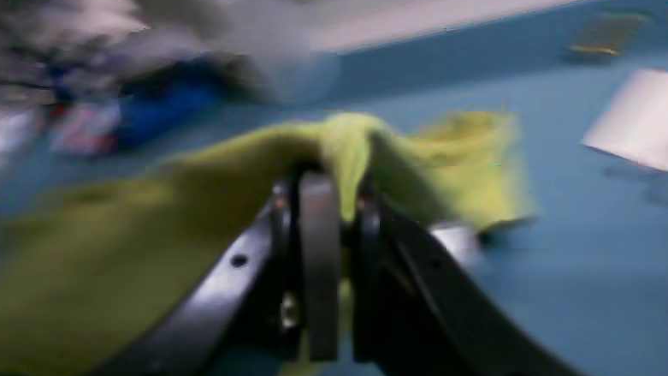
Need depth of pixel (382, 246) from the camera. Roughly is fine. 9 centimetres.
which one closer to camera, pixel (108, 81) or pixel (571, 124)? Pixel (571, 124).
Can you tell how far pixel (268, 104) is from the camera? Roughly is fine. 50 centimetres.
What's the length of the vector from pixel (108, 81) to pixel (570, 132)? Roughly is fine. 57 centimetres.
How do pixel (346, 92) and pixel (570, 132) compare, which is closer to the camera? Pixel (570, 132).
What's the camera's distance to pixel (174, 11)? Roughly is fine. 69 centimetres.
